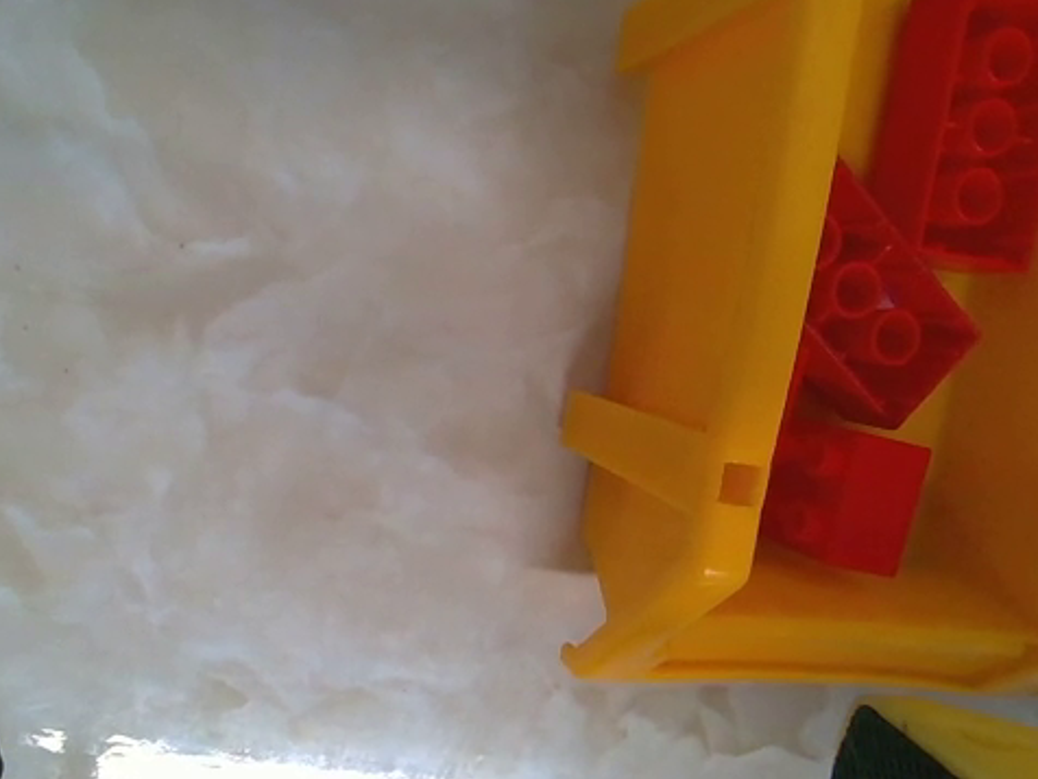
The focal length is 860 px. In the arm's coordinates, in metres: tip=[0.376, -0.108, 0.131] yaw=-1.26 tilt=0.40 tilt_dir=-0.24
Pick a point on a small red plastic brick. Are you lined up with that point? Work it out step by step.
Small red plastic brick: pixel (988, 42)
Going straight down, the gripper lands at: (304, 508)
Gap right in the image ≈ 0.153 m
Gap up in the image ≈ 0.110 m
Image right, in the arm's axes = (cos(yaw), sin(yaw)) = (cos(-1.26), sin(-1.26)) = (0.306, -0.952)
Image up, in the arm's axes = (-sin(yaw), cos(yaw)) = (0.952, 0.306)
Move = gap right × image right + gap up × image up = 0.153 × (0.306, -0.952) + 0.110 × (0.952, 0.306) = (0.152, -0.112) m
Goal = tip + move = (0.376, -0.108) + (0.152, -0.112) = (0.528, -0.220) m
Distance to move = √(0.152² + (-0.112)²) = 0.189 m
Lined up (within 0.02 m)? 0.189 ≥ 0.02, so no
